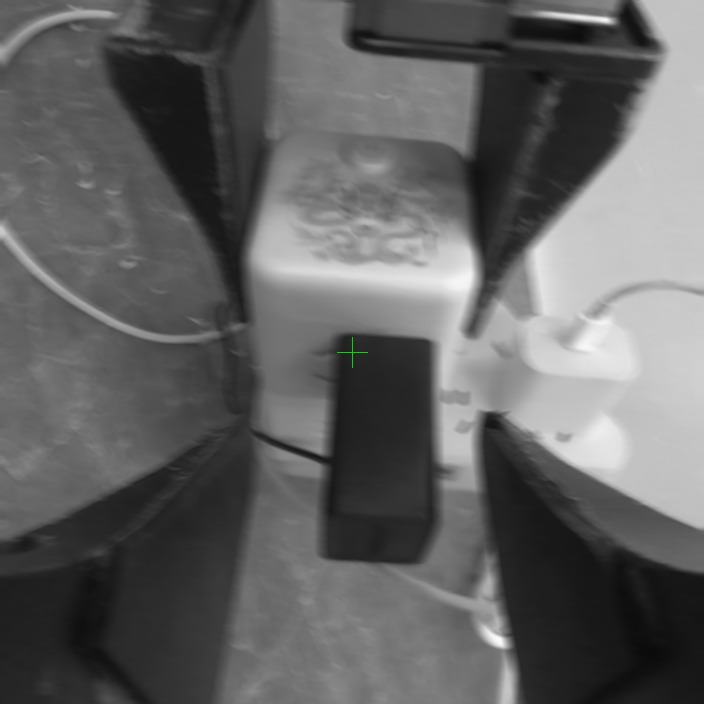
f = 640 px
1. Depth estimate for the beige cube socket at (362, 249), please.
From the viewpoint of this photo, the beige cube socket at (362, 249) is 14.9 centimetres away.
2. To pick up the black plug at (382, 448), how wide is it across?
A grasp on the black plug at (382, 448) requires a jaw opening of about 2.4 centimetres.
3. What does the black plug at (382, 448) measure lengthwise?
The length of the black plug at (382, 448) is about 5.4 centimetres.
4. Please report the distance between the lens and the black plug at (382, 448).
The black plug at (382, 448) sits 14.1 centimetres from the camera.
